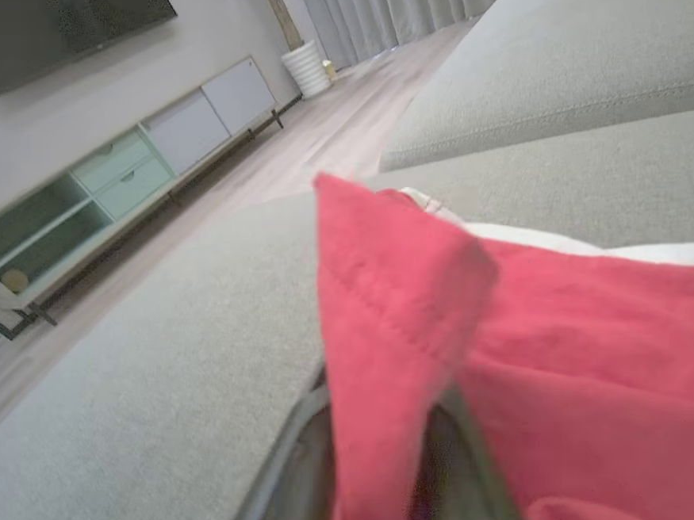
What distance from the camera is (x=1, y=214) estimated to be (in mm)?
1762

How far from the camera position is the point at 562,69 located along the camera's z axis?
0.482 m

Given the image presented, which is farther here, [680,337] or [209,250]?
[209,250]

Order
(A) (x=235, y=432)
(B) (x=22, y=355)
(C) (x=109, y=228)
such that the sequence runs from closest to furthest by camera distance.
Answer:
1. (A) (x=235, y=432)
2. (B) (x=22, y=355)
3. (C) (x=109, y=228)

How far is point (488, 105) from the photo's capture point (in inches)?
20.48

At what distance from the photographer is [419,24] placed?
11.526 feet

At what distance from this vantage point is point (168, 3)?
2685 millimetres

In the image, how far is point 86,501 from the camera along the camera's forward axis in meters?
0.238

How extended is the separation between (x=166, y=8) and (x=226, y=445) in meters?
3.168

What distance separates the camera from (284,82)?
3536 mm

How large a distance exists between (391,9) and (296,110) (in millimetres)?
1251

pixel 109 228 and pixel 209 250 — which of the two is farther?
pixel 109 228

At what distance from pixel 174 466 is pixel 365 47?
13.796ft

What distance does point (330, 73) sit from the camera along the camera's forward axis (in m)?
3.599

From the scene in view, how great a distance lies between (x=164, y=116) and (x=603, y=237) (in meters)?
2.508

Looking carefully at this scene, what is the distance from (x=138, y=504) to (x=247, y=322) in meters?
0.130

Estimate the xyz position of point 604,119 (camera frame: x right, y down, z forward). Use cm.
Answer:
(28.4, -15.6, 42.4)

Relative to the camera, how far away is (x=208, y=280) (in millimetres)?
400

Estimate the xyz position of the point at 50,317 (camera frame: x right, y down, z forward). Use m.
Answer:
(-1.305, 0.256, 1.774)

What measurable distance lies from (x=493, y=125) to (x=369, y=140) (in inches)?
55.18

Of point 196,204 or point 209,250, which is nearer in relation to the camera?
point 209,250

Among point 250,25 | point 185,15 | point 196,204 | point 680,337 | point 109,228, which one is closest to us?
point 680,337

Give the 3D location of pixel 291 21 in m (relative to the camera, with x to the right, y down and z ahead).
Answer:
(-0.436, -1.905, 3.348)
